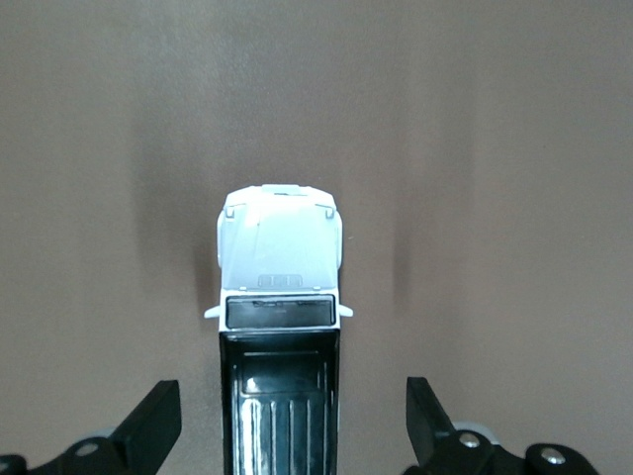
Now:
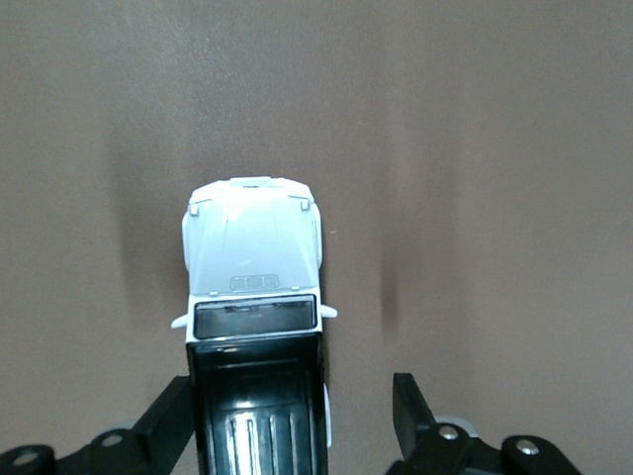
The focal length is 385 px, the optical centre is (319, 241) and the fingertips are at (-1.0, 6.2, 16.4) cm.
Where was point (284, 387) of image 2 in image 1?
[304, 376]
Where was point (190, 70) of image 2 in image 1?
[229, 83]
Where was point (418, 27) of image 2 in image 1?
[441, 53]
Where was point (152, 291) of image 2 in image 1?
[183, 281]
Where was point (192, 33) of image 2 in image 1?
[233, 48]
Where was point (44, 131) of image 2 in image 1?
[94, 131]
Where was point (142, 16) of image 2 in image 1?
[190, 31]
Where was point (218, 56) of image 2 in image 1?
[255, 71]
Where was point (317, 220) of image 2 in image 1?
[339, 227]
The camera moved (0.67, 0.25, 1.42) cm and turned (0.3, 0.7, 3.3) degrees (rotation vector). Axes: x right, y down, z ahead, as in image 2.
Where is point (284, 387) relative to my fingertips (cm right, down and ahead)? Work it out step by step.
Same point in image 1: (304, 376)
Lens distortion: small
With the camera's turn undone = (304, 376) rotated by (-0.3, -0.7, -3.3) degrees = (307, 379)
Parallax in x = 307 − 284 = 23 px
Pixels from centre = 307 − 319 = -12 px
Depth = (focal length × move right − pixels from centre × move ahead) ÷ parallax = (385 × 0.67 − (-12) × 1.42) ÷ 23 = (257.95 − (-17.04)) ÷ 23 = 274.99 ÷ 23 = 12.0 cm
Right of the camera = (x − centre x) × depth ÷ focal length = (284 − 319) × 12.0 ÷ 385 = -1.1 cm
Down from the camera = (y − centre y) × depth ÷ focal length = (387 − 241) × 12.0 ÷ 385 = 4.6 cm
From the fingertips = (right, down, depth) − fingertips = (-1.1, 4.6, 12.0) − (-1.0, 6.2, 16.4) = (-0.1, -1.6, -4.4) cm
Between the fingers? no
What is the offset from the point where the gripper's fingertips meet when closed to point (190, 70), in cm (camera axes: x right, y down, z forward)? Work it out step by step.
Same point in image 1: (229, 83)
Lens distortion: small
With the camera's turn undone = (229, 83) rotated by (-0.3, -0.7, -3.3) degrees = (215, 90)
Parallax in x = 215 − 190 = 25 px
Pixels from centre = 215 − 319 = -104 px
Depth = (focal length × move right − pixels from centre × move ahead) ÷ parallax = (385 × 0.67 − (-104) × 1.42) ÷ 25 = (257.95 − (-147.68)) ÷ 25 = 405.63 ÷ 25 = 16.2 cm
Right of the camera = (x − centre x) × depth ÷ focal length = (190 − 319) × 16.2 ÷ 385 = -5.4 cm
Down from the camera = (y − centre y) × depth ÷ focal length = (70 − 241) × 16.2 ÷ 385 = -7.2 cm
From the fingertips = (right, down, depth) − fingertips = (-5.4, -7.2, 16.2) − (-1.0, 6.2, 16.4) = (-4.4, -13.4, -0.2) cm
Between the fingers? no
